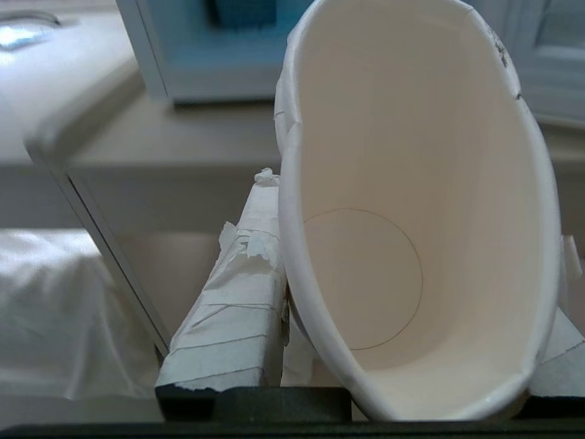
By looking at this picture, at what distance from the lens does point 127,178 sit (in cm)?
43.5

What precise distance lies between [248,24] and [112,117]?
0.22 metres

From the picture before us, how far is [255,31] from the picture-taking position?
1.791 ft

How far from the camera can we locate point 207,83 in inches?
18.56

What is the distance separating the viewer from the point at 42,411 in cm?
86.9

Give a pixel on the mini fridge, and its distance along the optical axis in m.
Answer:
(183, 61), 0.477 m

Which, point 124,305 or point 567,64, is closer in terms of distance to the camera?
point 567,64

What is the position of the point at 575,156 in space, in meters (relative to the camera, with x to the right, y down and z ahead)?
(0.264, -0.059, 0.344)

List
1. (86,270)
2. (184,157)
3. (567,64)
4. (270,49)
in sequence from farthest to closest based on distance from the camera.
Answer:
(86,270) > (270,49) > (184,157) > (567,64)

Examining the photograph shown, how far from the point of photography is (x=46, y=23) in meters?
0.97

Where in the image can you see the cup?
[415, 201]

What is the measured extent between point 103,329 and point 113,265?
0.28m

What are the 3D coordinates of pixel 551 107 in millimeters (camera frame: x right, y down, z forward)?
(240, -105, 344)

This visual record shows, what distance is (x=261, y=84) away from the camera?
1.516ft

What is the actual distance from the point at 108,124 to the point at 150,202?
4.90 inches

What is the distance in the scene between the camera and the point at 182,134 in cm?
45.6

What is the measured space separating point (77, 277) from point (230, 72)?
0.51 m

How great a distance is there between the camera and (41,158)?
1.421 ft
